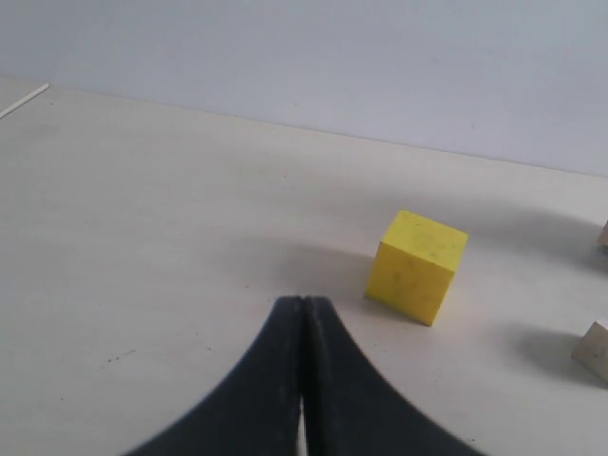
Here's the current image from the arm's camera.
[request] Wider than 100 mm? I mean the yellow cube.
(A) No
(B) Yes
[reply] A
[request] Give me the depth of the yellow cube.
(A) 362 mm
(B) 509 mm
[reply] A
